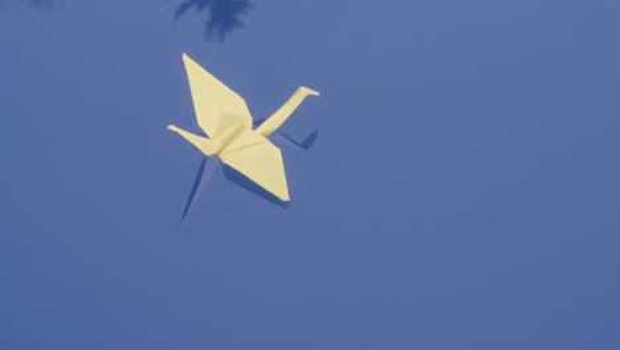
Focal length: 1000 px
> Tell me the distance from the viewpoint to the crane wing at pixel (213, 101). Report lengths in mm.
It's 759 millimeters away.
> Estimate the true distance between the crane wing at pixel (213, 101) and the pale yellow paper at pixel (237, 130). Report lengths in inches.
It comes to 1.3 inches.
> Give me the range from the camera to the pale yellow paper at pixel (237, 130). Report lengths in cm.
Looks like 74.3 centimeters.
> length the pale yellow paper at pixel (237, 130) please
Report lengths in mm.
around 134 millimeters
